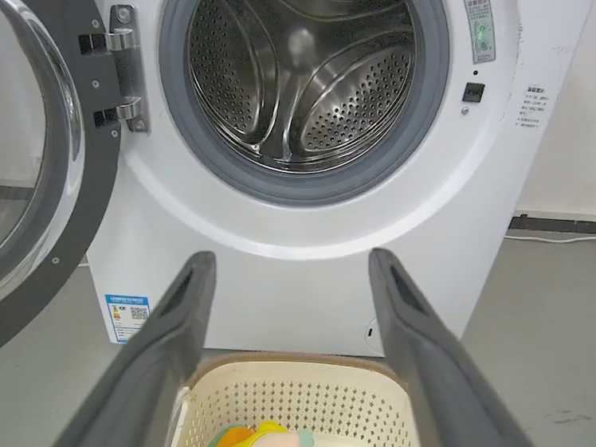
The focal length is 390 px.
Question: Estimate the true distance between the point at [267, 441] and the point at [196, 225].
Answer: 0.293 m.

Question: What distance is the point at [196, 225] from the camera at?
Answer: 0.547 m.

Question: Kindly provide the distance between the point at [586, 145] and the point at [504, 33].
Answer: 0.800 m.

